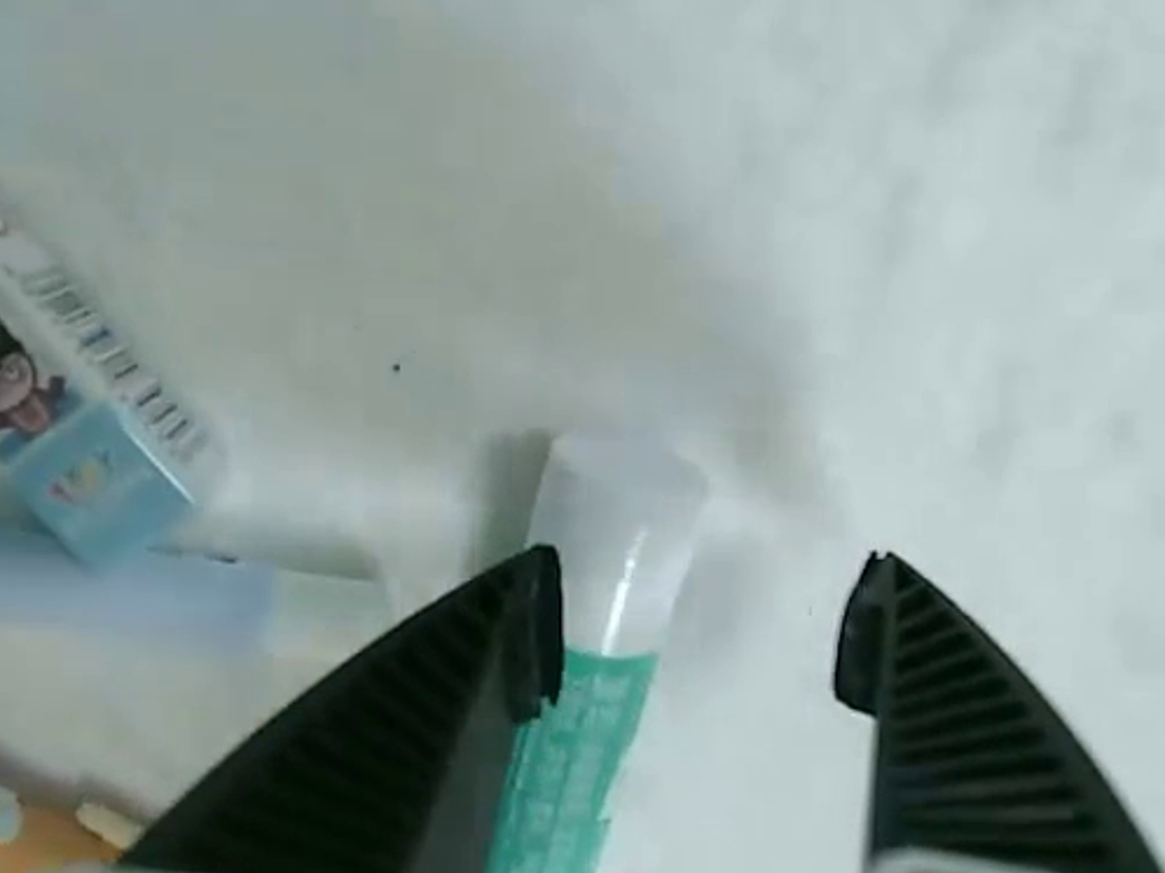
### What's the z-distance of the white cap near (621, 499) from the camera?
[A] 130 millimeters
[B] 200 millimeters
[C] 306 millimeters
[A]

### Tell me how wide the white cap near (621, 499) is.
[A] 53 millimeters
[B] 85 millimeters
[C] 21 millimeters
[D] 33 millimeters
[C]

